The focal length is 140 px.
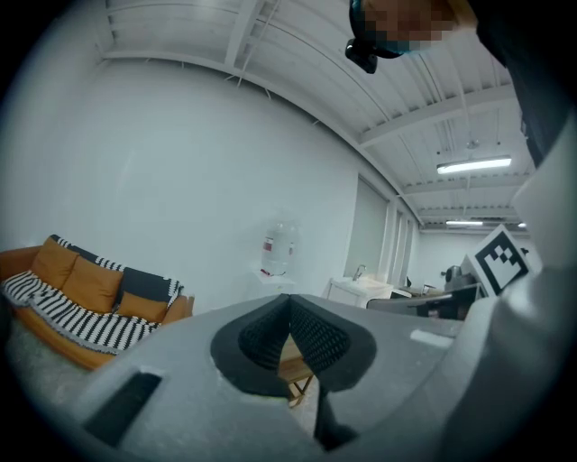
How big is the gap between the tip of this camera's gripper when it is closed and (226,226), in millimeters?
1124

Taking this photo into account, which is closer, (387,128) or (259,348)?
(259,348)

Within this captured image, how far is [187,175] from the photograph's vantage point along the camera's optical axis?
3.028ft

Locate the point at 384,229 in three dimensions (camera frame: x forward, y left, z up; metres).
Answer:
(2.966, -2.348, -0.016)

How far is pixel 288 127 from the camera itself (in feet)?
4.51

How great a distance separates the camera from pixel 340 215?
70.24 inches

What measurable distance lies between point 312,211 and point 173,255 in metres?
1.41

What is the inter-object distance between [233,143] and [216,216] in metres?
0.69

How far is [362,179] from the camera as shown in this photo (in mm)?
2418

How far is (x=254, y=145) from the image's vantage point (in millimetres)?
1195

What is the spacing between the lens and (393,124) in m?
1.30

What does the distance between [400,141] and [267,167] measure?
7.292ft

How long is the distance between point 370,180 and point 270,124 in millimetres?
2187

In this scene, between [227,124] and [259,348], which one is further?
[227,124]

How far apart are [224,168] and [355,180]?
6.223 feet

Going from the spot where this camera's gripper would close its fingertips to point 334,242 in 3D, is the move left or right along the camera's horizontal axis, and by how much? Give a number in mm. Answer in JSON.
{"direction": "right", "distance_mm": 592}

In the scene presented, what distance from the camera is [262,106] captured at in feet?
4.00

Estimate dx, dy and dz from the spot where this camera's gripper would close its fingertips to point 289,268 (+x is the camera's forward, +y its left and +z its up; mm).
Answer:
(1283, 2, -360)

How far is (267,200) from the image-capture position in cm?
126.8

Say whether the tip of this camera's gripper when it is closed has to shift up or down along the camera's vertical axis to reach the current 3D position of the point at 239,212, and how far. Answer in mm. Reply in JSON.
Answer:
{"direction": "up", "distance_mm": 198}

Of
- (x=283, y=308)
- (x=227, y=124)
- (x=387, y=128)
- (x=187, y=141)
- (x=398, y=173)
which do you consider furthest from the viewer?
(x=398, y=173)

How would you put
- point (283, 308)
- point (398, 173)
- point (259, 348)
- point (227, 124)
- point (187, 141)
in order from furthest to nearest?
point (398, 173) → point (227, 124) → point (187, 141) → point (283, 308) → point (259, 348)

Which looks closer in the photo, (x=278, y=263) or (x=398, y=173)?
(x=278, y=263)

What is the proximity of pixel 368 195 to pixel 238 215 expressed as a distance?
252.7 centimetres

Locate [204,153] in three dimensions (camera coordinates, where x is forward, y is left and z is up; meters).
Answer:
(0.979, 0.734, 0.650)

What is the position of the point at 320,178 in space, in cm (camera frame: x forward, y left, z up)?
(160.0, -38.5, 62.7)

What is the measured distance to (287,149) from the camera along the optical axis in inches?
53.95
